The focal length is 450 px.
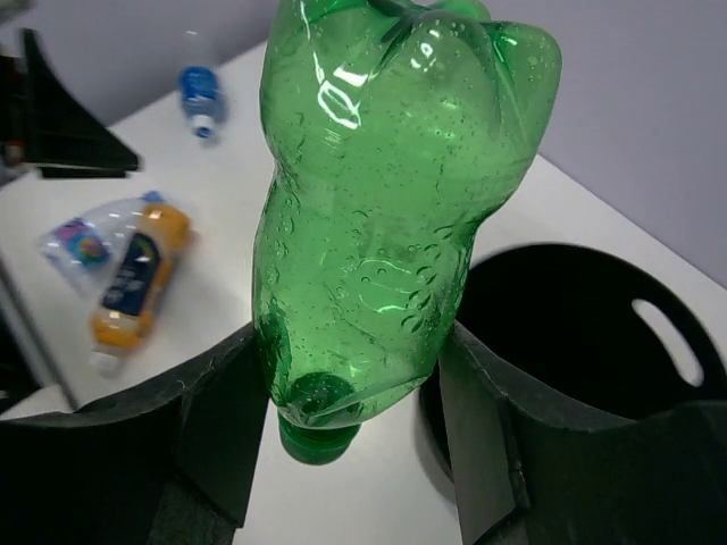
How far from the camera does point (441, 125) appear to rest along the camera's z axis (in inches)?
3.30

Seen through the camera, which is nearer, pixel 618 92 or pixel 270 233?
pixel 270 233

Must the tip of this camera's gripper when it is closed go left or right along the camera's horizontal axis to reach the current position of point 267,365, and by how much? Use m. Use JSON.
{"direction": "left", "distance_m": 0.023}

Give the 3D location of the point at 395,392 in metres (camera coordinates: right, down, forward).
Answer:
(0.006, 0.033, 0.119)

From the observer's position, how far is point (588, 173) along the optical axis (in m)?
0.628

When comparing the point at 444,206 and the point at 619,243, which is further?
the point at 619,243

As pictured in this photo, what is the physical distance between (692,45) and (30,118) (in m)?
0.597

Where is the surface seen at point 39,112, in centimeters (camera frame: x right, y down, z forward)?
(-25.9, -12.1, 34.2)

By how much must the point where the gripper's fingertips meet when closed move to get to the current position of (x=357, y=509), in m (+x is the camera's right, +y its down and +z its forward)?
(-0.011, 0.234, 0.318)

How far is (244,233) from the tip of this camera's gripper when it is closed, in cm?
51.6

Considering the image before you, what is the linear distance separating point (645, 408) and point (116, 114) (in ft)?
2.876

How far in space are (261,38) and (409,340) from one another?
91.9cm

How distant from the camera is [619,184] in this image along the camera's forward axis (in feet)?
1.966

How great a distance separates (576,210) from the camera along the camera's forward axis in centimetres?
62.6

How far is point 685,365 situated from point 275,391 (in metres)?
0.334

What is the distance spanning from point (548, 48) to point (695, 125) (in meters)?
0.516

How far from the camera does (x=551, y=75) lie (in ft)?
0.293

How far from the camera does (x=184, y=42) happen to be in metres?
0.772

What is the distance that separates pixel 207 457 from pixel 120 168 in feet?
1.225

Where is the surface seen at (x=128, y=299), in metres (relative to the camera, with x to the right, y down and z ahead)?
(-0.295, 0.036, 0.534)

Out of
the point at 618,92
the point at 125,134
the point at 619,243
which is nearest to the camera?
the point at 618,92

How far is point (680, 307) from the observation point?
29.9 centimetres

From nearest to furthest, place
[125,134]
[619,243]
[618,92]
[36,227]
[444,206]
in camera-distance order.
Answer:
[444,206], [618,92], [619,243], [36,227], [125,134]

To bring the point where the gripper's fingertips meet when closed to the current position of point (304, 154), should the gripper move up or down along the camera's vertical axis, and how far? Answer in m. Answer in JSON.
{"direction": "up", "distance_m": 0.042}

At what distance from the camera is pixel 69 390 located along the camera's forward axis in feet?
1.760

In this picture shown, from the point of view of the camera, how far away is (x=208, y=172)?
68.3cm

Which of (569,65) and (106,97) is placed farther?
(106,97)
